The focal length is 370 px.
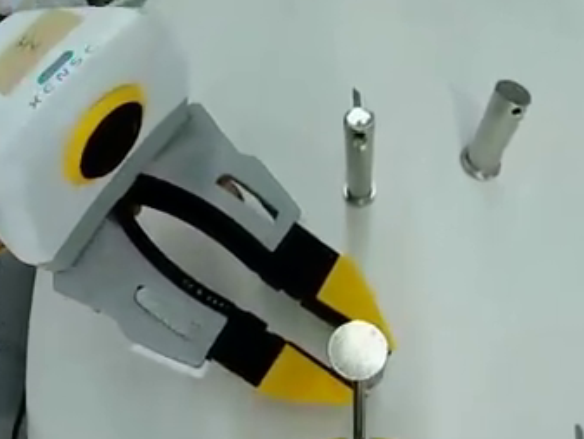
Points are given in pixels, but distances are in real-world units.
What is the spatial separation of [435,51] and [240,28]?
0.567ft

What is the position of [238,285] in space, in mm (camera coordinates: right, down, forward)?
(-29, 34, 193)

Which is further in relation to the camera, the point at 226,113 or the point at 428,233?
the point at 226,113

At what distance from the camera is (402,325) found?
0.554ft

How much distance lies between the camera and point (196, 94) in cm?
27.1

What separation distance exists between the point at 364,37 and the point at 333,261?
0.222 metres

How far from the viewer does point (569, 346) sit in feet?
0.480

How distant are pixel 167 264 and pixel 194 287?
0.013 meters

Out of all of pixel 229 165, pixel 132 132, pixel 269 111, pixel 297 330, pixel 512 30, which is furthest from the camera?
pixel 512 30

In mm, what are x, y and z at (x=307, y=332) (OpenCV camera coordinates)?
(7, 55, 175)

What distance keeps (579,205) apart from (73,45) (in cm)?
25.8

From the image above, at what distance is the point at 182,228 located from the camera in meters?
0.215

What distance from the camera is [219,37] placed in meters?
0.307

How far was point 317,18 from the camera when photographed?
0.979 ft

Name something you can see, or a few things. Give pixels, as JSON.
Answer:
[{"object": "thin cotter pin", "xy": [356, 413]}]

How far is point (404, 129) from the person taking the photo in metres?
0.224

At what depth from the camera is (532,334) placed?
154 mm

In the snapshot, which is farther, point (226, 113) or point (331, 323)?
point (226, 113)
